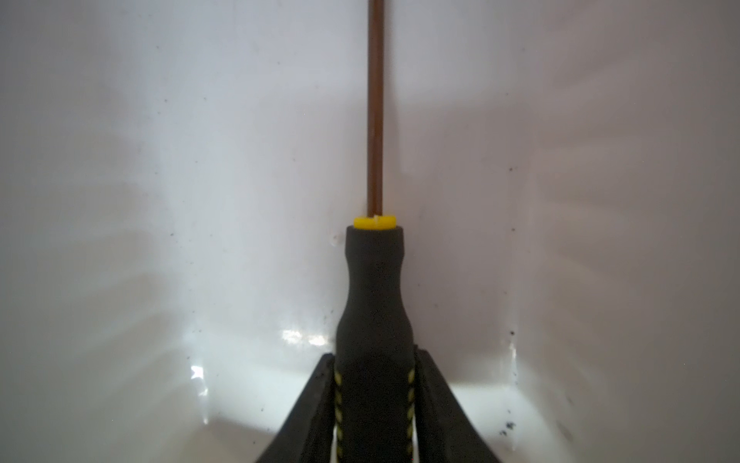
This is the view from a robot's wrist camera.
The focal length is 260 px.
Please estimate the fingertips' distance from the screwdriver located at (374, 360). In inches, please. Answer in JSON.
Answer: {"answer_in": 0.9}
